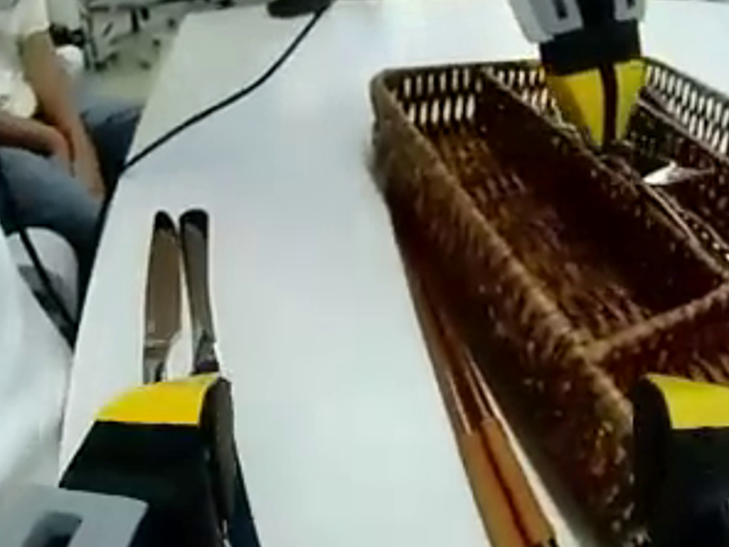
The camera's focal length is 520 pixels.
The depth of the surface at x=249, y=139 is 389mm.
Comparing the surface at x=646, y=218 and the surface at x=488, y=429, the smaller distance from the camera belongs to the surface at x=488, y=429.
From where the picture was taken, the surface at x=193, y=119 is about 414mm away.
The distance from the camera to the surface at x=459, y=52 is 533mm.
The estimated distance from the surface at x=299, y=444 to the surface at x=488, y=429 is 70mm.
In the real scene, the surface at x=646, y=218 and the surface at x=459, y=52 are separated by 388mm, point to point.
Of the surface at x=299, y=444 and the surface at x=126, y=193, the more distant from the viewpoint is the surface at x=126, y=193.
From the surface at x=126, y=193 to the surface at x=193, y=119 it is 117mm.
